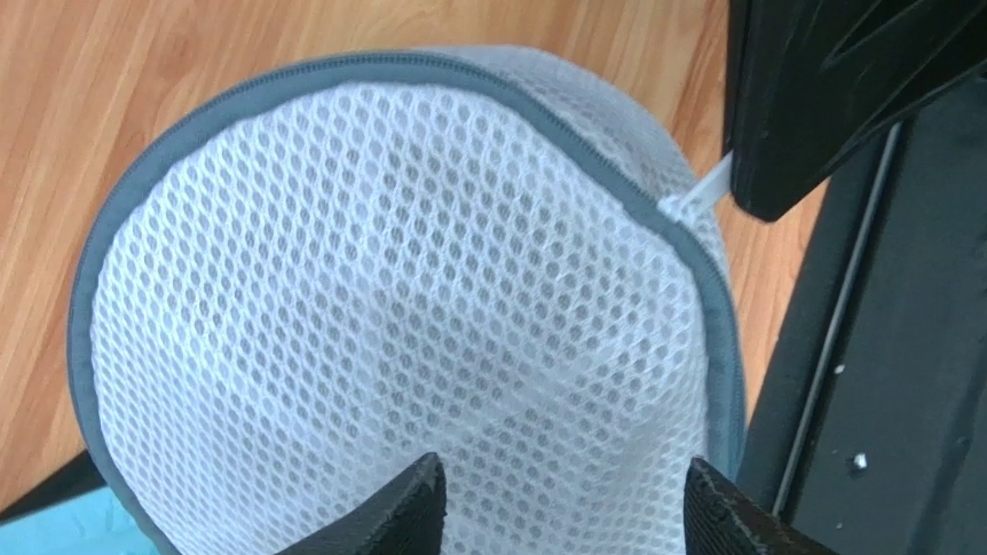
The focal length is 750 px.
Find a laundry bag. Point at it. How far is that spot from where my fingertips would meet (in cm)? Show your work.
Where the fingertips would meet: at (563, 475), depth ≈ 14.9 cm
Laundry bag: at (401, 268), depth ≈ 15.5 cm
Forward = object depth - fingertip depth = 15.5 - 14.9 = 0.6 cm
Right of the fingertips ≈ -3.4 cm
Down from the fingertips ≈ -4.2 cm
Total distance = sqrt(forward^2 + right^2 + down^2) = sqrt(0.6^2 + (-3.4)^2 + (-4.2)^2) = 5.4 cm
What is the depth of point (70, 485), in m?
0.279
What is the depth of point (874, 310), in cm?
30.0
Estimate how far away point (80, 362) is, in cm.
17.1
